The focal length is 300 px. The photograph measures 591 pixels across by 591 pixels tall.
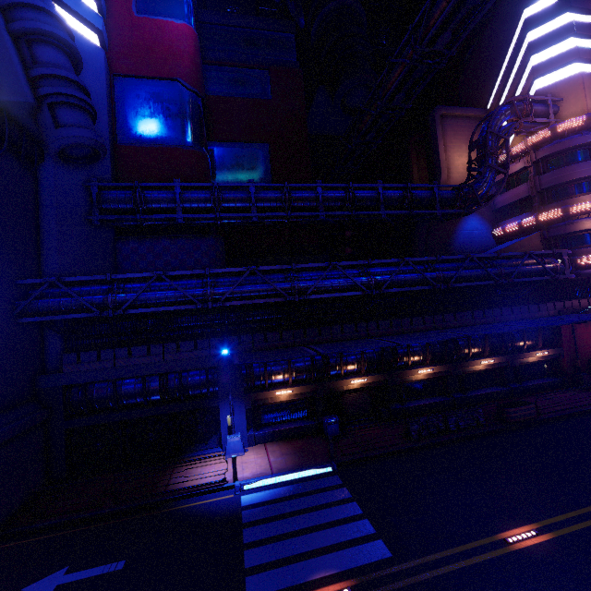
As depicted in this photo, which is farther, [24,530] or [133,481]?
[133,481]

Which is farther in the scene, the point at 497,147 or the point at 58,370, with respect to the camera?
the point at 497,147

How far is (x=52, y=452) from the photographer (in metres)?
15.5

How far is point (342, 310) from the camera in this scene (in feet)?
69.2

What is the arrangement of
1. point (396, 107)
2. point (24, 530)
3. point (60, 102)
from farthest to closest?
point (396, 107) > point (60, 102) > point (24, 530)

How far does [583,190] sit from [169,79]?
36.8 metres

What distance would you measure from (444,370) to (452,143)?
2704 cm

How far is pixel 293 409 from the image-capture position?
63.1ft

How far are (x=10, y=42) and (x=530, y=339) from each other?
119 ft

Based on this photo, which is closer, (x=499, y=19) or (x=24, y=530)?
(x=24, y=530)

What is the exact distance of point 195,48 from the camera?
2380 centimetres

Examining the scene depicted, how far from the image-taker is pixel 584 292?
2694 cm

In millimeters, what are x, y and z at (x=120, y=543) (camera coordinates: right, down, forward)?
(-6486, 9190, 10953)

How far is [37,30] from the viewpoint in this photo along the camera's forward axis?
14297mm

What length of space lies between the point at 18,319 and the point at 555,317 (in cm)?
3297

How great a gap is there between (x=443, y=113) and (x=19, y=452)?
1776 inches

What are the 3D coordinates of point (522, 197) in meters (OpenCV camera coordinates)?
(23.53, -10.21, 30.67)

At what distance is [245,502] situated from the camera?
1268cm

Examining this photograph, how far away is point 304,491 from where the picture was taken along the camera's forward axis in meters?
13.1

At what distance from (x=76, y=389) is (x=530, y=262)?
105 feet

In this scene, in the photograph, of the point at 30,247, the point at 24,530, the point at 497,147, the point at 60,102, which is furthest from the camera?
the point at 497,147

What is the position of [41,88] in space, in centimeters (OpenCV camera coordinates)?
(-1219, -993, 1416)

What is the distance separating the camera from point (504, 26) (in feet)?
105
